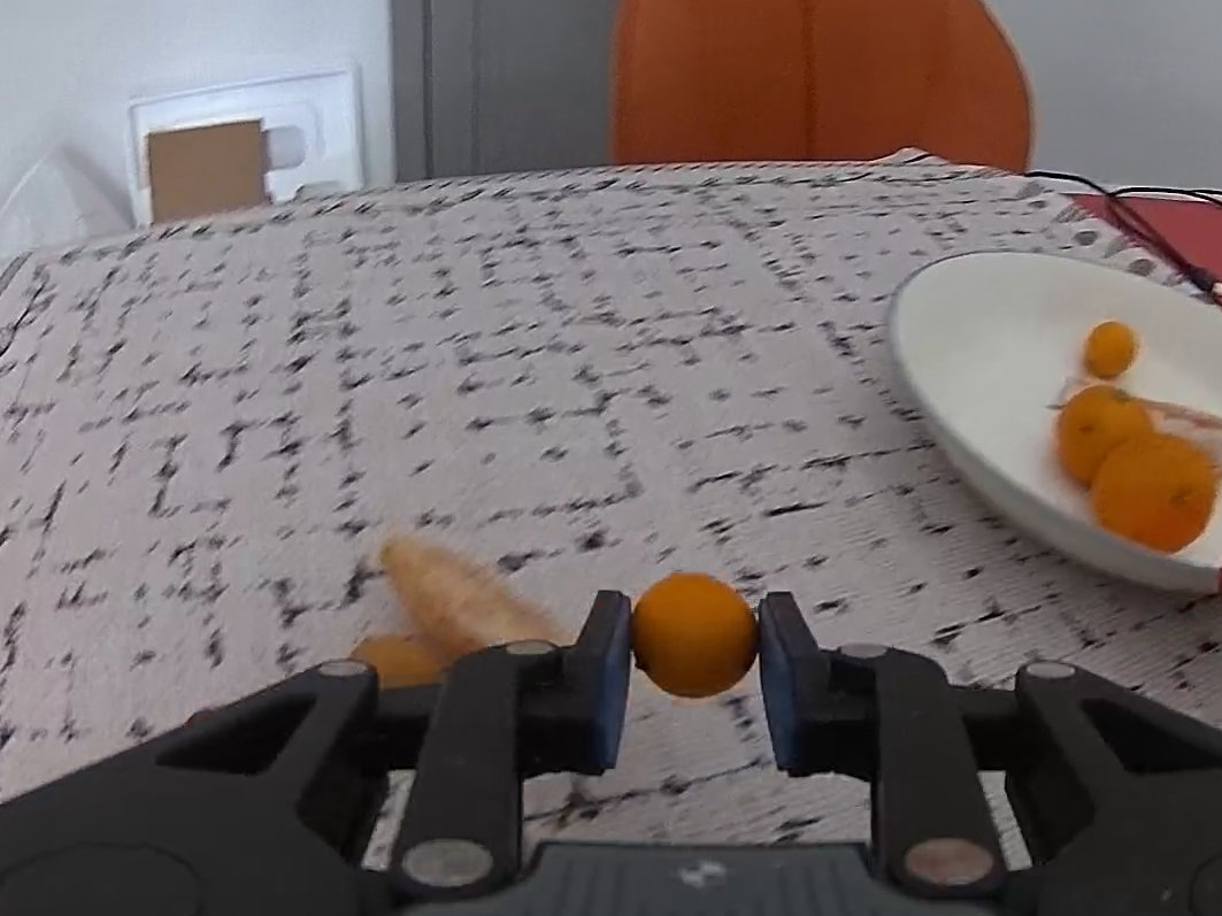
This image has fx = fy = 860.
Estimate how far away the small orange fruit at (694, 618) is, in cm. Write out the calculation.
Actual size: about 2.1 cm
Edges: (694, 572), (694, 698)
Size in pixels = 698 - 572 = 126 px
Depth = focal length * actual size / size in pixels = 860 * 2.1 / 126 = 14.3 cm
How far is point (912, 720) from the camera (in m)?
0.085
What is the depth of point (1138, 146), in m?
1.002
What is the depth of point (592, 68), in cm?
161.1
